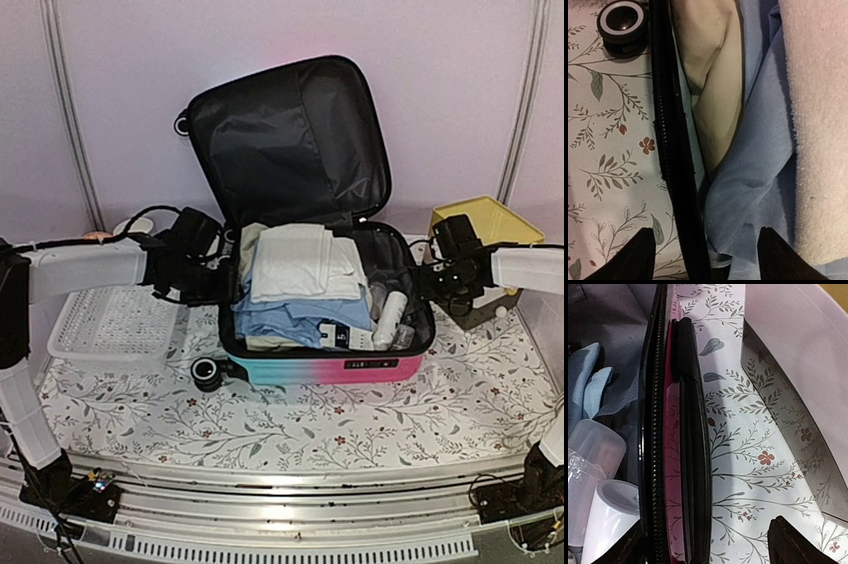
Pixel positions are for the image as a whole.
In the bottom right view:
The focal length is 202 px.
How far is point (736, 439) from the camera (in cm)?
19.2
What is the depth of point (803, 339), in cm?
8.6
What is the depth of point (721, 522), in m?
0.176
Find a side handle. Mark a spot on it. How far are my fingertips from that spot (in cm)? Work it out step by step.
Where the fingertips would meet: at (710, 528), depth ~ 9.3 cm
Side handle: at (692, 433), depth ~ 11.6 cm
Forward = object depth - fingertip depth = 11.6 - 9.3 = 2.3 cm
Right of the fingertips ~ -1.0 cm
Down from the fingertips ~ -4.8 cm
Total distance = sqrt(forward**2 + right**2 + down**2) = sqrt(2.3**2 + (-1.0)**2 + (-4.8)**2) = 5.4 cm
